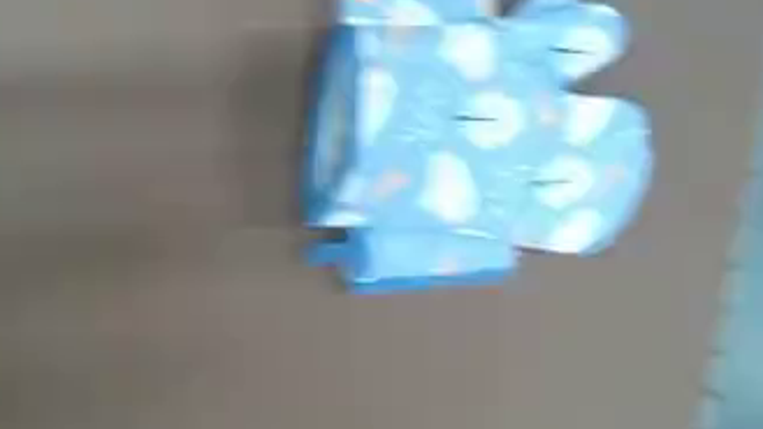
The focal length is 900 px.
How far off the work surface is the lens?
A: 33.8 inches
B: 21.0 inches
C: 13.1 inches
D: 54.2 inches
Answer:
B
